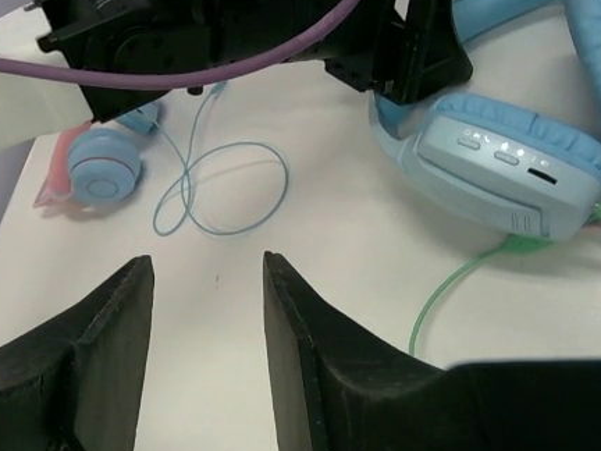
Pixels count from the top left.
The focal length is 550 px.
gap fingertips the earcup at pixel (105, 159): 44 centimetres
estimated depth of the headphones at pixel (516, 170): 27 centimetres
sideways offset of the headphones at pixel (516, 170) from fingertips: Right: 15 centimetres
